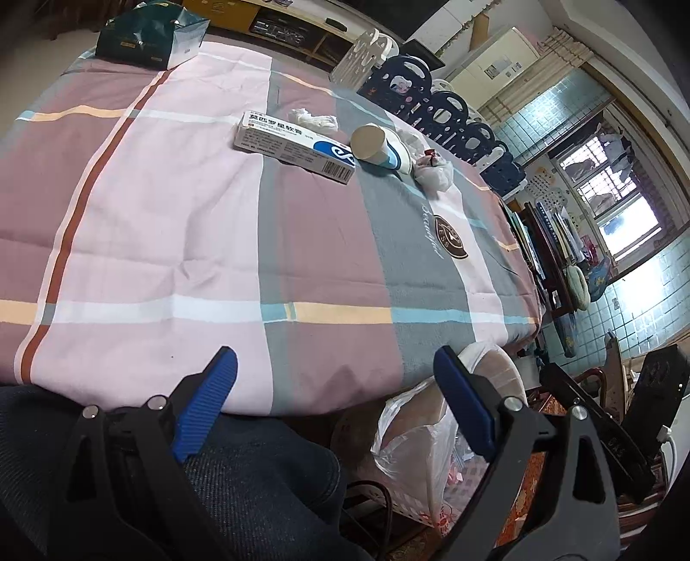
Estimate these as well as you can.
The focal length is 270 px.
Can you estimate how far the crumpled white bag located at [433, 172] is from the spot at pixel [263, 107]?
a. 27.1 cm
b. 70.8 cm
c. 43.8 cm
a. 27.1 cm
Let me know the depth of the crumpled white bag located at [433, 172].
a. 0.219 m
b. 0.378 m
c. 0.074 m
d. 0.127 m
b. 0.378 m
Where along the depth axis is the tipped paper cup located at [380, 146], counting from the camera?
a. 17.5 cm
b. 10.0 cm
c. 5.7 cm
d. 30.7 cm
d. 30.7 cm
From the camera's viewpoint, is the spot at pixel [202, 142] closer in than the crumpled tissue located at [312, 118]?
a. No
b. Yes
b. Yes
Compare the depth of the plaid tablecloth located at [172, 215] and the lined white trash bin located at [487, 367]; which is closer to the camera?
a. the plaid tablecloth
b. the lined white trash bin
a. the plaid tablecloth
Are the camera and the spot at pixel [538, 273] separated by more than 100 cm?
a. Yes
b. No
b. No
